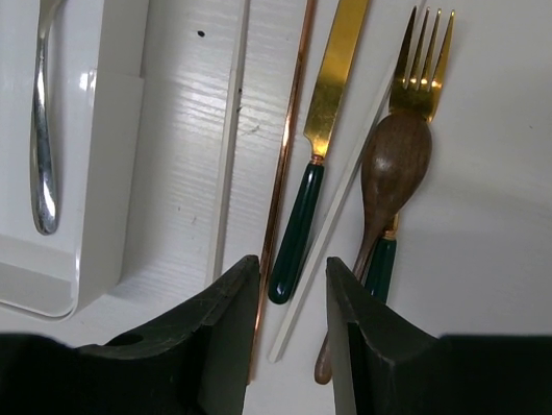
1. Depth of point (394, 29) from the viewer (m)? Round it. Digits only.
0.20
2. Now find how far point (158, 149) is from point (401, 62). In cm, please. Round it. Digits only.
14
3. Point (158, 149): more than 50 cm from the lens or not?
No.
